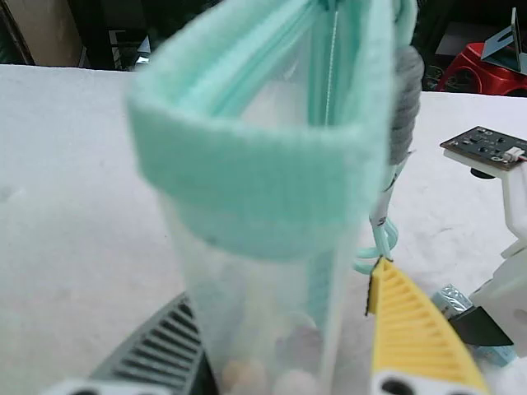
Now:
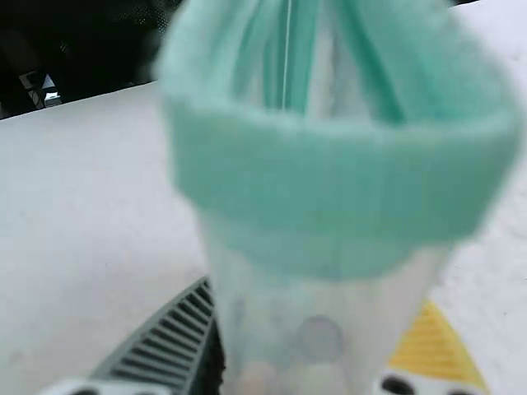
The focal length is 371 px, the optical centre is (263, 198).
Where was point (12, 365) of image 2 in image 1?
[55, 302]
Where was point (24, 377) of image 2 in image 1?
[63, 317]
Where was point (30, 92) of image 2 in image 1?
[114, 48]
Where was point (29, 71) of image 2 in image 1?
[121, 29]
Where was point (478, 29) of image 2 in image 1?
out of view
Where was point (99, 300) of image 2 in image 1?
[150, 268]
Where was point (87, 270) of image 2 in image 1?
[146, 235]
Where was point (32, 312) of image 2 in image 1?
[87, 257]
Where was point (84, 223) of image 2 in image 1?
[153, 190]
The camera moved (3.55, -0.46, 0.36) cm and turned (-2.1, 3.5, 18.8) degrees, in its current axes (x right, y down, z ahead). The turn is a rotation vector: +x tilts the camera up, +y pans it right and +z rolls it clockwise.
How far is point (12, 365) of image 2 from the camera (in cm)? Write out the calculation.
In image 1: (55, 302)
Lens distortion: small
Corrected for the turn = (55, 302) rotated by (2.1, -3.5, -18.8) degrees = (72, 357)
Shift in x = 72 - 12 = 60 px
Pixels from centre = 72 - 263 = -191 px
Depth = (focal length × move right - pixels from centre × move ahead) / shift = (371 × 3.55 - (-191) × 0.36) / 60 = (1317.05 - (-68.76)) / 60 = 1385.81 / 60 = 23.1 cm
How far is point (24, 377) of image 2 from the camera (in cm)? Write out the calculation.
In image 1: (63, 317)
Lens distortion: small
Corrected for the turn = (63, 317) rotated by (2.1, -3.5, -18.8) degrees = (85, 368)
Shift in x = 85 - 24 = 61 px
Pixels from centre = 85 - 263 = -178 px
Depth = (focal length × move right - pixels from centre × move ahead) / shift = (371 × 3.55 - (-178) × 0.36) / 61 = (1317.05 - (-64.08)) / 61 = 1381.13 / 61 = 22.6 cm
